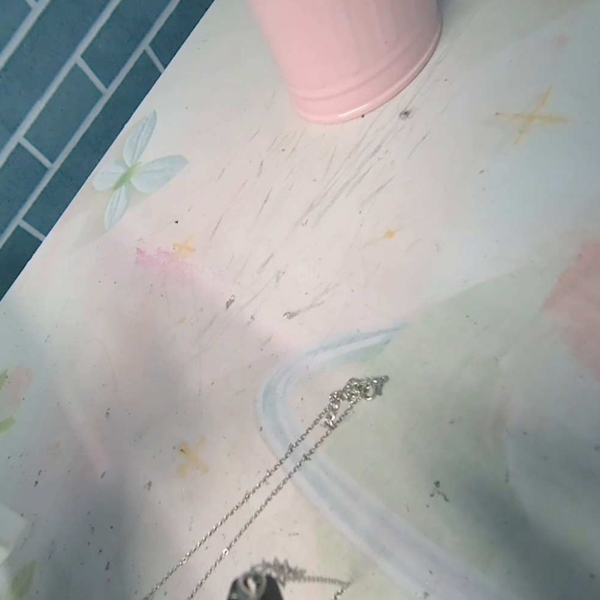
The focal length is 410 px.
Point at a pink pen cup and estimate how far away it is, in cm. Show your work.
Location: (350, 37)
Endpoints: (273, 54), (431, 54)
Size in pixels = 431 − 273 = 158 px
Real size ≈ 8.4 cm
Distance from the camera = focal length × real size ÷ size in pixels = 410 × 8.4 ÷ 158 = 21.8 cm
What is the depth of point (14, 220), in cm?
42.2
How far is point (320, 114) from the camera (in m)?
0.24
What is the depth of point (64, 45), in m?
0.38
